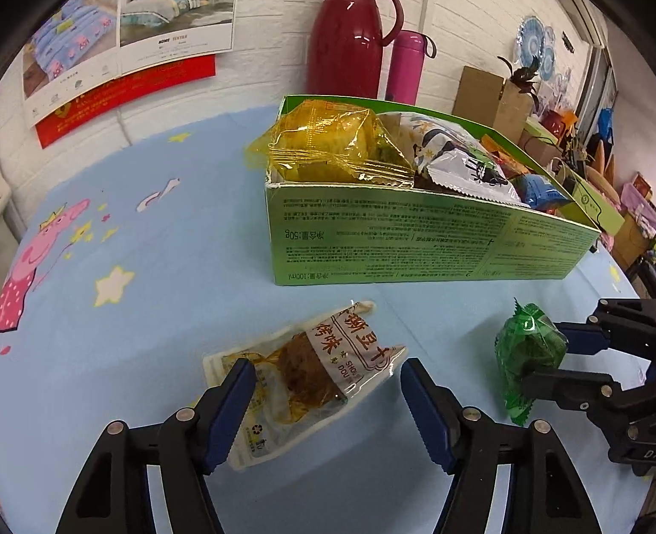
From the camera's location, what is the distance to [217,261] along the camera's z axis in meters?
0.170

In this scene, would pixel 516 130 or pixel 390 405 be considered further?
pixel 516 130

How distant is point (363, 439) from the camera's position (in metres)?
0.103

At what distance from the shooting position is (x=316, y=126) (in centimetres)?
10.7

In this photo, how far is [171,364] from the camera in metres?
0.118

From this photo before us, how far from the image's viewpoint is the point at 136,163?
291 mm

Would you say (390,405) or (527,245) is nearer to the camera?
(390,405)

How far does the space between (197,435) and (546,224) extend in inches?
8.53

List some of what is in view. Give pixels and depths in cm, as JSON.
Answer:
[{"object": "pouch", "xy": [309, 373], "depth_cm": 11.2}, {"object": "box", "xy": [412, 241], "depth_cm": 13.8}]

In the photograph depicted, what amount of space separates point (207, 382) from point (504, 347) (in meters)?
0.154

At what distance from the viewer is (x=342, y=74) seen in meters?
0.362

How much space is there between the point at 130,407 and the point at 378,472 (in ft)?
0.440

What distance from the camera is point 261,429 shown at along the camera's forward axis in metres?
0.100

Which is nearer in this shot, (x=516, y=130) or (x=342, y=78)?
(x=342, y=78)

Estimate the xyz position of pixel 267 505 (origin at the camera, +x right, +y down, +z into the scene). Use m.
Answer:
(-0.027, 0.104, 0.078)

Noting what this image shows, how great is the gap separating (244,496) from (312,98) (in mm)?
334

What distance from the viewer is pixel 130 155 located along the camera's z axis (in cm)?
31.7

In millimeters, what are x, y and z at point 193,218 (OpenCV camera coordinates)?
(-114, -43, 201)
